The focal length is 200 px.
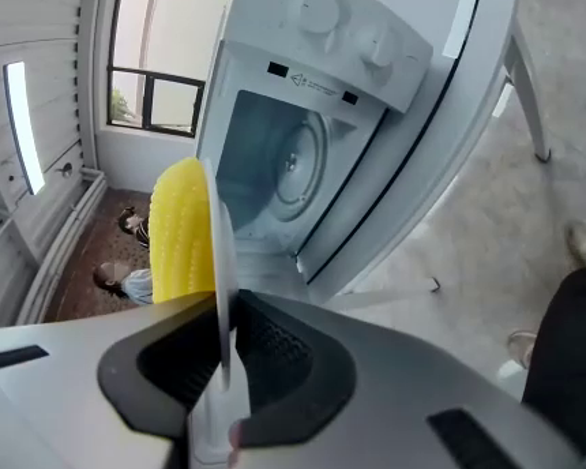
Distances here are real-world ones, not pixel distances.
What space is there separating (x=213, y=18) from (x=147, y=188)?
3.028 metres

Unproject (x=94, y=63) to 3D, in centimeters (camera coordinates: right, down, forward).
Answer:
(-250.6, -219.1, 126.4)

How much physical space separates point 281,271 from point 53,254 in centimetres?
270.8

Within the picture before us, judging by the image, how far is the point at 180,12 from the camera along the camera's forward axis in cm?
144.8

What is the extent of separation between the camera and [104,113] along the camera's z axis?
190.2cm

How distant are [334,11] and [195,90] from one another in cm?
330.6

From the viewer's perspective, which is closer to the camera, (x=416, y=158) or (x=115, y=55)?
(x=416, y=158)

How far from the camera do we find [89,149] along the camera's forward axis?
197.7 centimetres

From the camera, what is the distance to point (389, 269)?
44.72 inches

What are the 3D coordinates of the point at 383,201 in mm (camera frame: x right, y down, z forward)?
(136, -45, 306)

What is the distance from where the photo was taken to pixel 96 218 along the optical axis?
87.53 inches

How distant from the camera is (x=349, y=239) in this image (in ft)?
1.205

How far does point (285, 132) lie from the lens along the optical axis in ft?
1.485

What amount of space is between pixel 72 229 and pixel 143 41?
283.2cm

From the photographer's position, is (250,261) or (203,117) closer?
(203,117)

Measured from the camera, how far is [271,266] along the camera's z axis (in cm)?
41.8

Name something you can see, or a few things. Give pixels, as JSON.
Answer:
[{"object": "corn", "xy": [180, 229]}]

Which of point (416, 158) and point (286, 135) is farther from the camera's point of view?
point (286, 135)
